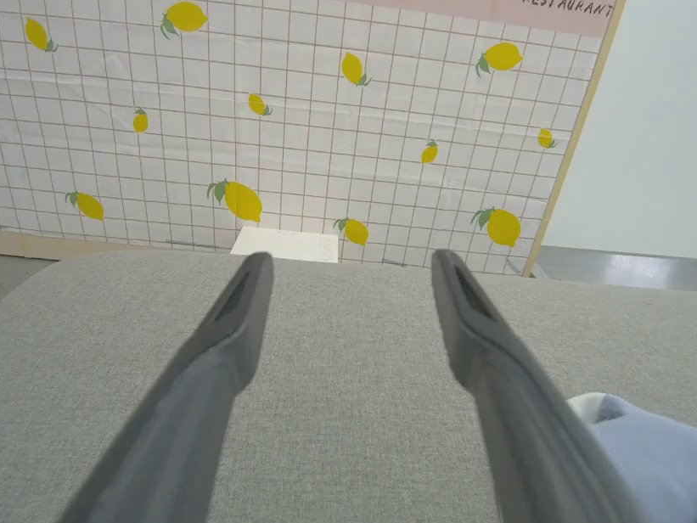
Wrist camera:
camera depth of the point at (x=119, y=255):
429 mm
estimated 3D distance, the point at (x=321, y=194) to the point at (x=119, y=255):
533 mm
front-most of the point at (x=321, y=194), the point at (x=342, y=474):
The point at (x=342, y=474)
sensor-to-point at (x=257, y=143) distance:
844 mm
